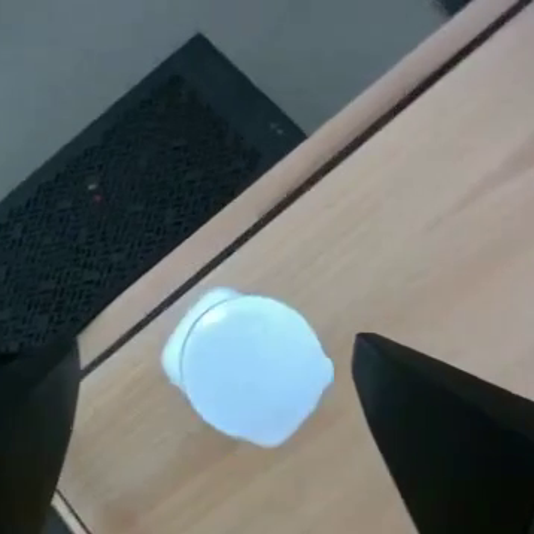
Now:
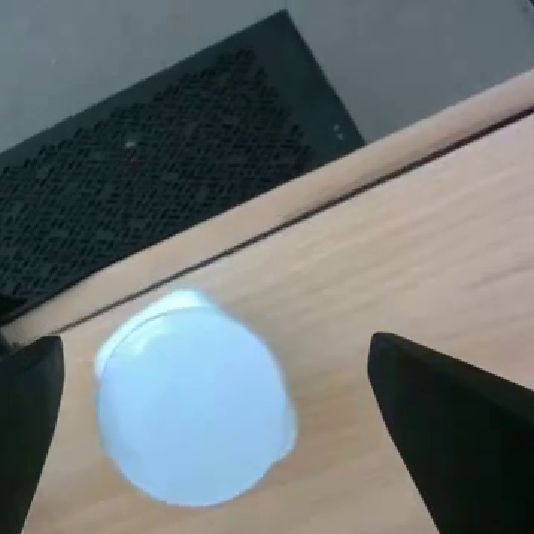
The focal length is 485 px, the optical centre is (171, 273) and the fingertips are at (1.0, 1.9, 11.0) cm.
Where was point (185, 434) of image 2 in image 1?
[252, 391]
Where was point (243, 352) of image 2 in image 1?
[278, 318]
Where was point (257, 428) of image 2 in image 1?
[302, 366]
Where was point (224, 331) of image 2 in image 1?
[259, 307]
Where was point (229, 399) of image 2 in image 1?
[278, 354]
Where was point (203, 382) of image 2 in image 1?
[255, 349]
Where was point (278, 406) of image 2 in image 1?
[315, 345]
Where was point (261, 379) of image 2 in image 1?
[297, 333]
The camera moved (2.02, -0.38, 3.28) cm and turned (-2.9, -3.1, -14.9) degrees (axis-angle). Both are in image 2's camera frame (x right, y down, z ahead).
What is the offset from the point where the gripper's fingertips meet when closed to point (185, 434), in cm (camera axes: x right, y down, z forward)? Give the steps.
In image 1: (252, 391)
Lens distortion: small
With the camera's turn undone = (252, 391) rotated by (2.9, 3.1, 14.9) degrees = (248, 387)
Disparity in x = 248 - 185 = 63 px
Pixels from centre = 248 - 171 = 77 px
Depth = (focal length * move right - pixels from centre * move ahead) / disparity = (485 * 2.02 - 77 * 3.28) / 63 = (979.7 - 252.56) / 63 = 727.14 / 63 = 11.5 cm
Right of the camera = (x - centre x) * depth / focal length = (185 - 171) * 11.5 / 485 = 0.3 cm
Down from the camera = (y - centre y) * depth / focal length = (434 - 273) * 11.5 / 485 = 3.8 cm
Offset = (right, down, depth) - fingertips = (0.3, 3.8, 11.5) - (1.0, 1.9, 11.0) = (-0.7, 1.9, 0.5) cm
Would the fingertips close on that exact spot? no
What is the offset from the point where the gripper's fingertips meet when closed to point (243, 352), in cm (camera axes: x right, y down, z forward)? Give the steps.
In image 1: (278, 318)
Lens distortion: small
With the camera's turn undone = (278, 318) rotated by (2.9, 3.1, 14.9) degrees = (293, 324)
Disparity in x = 293 - 243 = 50 px
Pixels from centre = 293 - 171 = 122 px
Depth = (focal length * move right - pixels from centre * move ahead) / disparity = (485 * 2.02 - 122 * 3.28) / 50 = (979.7 - 400.16) / 50 = 579.54 / 50 = 11.6 cm
Right of the camera = (x - centre x) * depth / focal length = (243 - 171) * 11.6 / 485 = 1.7 cm
Down from the camera = (y - centre y) * depth / focal length = (352 - 273) * 11.6 / 485 = 1.9 cm
Offset = (right, down, depth) - fingertips = (1.7, 1.9, 11.6) - (1.0, 1.9, 11.0) = (0.7, 0.0, 0.6) cm
Would the fingertips close on that exact spot? maybe
